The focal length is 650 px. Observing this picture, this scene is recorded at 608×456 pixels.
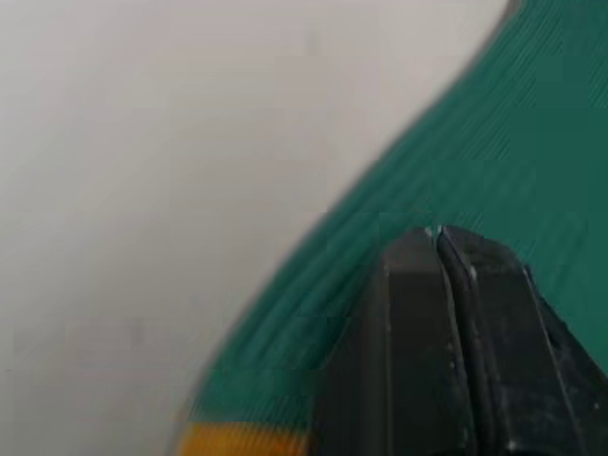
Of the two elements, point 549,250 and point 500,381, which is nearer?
point 500,381

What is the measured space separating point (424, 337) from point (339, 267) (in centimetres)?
3.8

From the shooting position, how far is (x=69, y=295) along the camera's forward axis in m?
0.112

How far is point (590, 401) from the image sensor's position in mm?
61

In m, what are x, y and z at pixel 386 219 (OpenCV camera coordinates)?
(0.014, -0.001, 0.105)

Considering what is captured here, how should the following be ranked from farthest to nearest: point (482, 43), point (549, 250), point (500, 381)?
1. point (482, 43)
2. point (549, 250)
3. point (500, 381)

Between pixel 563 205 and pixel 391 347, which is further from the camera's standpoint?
pixel 563 205

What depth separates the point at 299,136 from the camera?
126 mm

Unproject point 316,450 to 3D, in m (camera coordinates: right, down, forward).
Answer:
(0.001, 0.021, 0.063)

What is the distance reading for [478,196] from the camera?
108 mm

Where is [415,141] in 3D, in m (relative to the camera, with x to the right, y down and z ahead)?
(0.022, -0.017, 0.122)

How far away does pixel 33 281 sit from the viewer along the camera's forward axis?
11.3 cm

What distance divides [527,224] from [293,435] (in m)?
0.053

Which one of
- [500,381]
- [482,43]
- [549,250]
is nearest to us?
[500,381]

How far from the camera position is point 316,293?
100 mm

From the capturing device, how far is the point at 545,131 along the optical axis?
0.118 m

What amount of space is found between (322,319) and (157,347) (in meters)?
0.028

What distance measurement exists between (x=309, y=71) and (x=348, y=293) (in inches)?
2.24

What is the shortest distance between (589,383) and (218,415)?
0.161ft

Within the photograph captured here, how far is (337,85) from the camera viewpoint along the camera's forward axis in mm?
133

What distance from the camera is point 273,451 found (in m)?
0.083

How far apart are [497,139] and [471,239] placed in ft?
0.141
